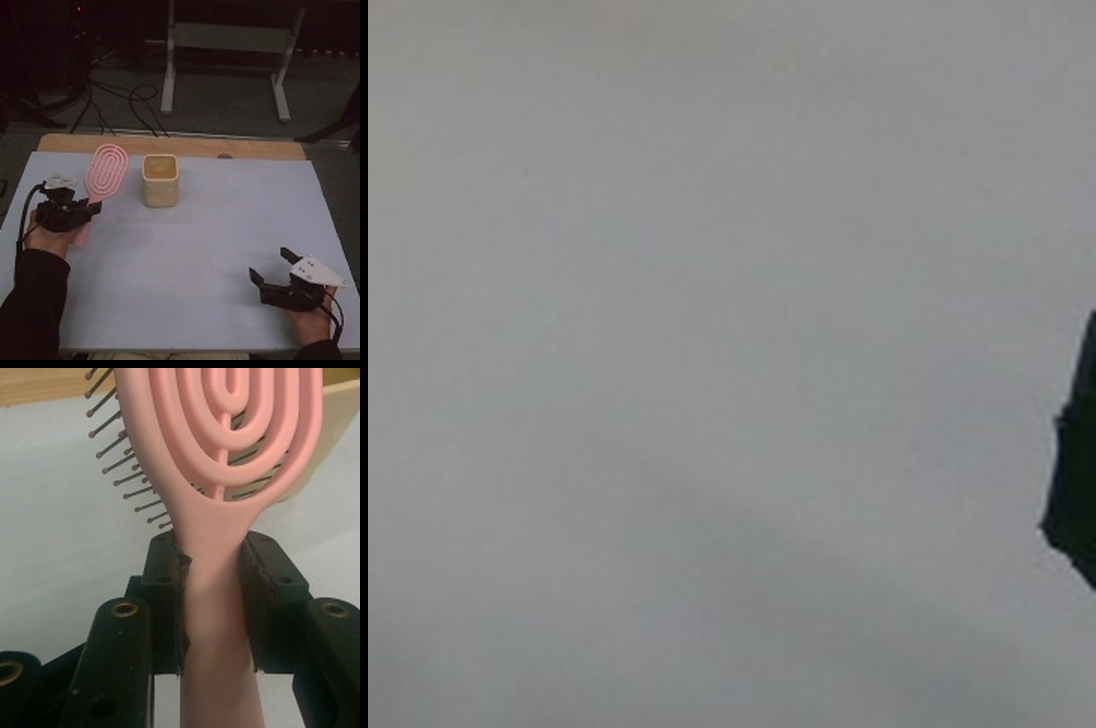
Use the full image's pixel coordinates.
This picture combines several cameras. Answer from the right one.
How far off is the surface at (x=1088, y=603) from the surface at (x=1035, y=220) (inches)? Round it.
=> 4 in
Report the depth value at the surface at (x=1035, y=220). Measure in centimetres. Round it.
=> 26 cm
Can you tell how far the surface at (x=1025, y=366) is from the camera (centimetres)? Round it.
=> 23 cm
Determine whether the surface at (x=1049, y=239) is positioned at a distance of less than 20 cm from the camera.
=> no
